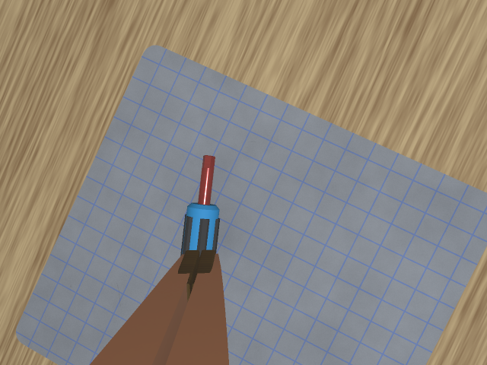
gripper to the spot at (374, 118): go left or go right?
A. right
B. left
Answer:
A.
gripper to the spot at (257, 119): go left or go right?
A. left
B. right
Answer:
B.
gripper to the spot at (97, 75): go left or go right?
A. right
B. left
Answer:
B.
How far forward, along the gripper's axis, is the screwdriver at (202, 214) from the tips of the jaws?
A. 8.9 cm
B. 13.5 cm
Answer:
A.
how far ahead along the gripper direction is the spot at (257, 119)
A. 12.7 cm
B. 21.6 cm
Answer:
A.
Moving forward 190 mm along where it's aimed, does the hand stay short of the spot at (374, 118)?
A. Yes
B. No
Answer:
B.
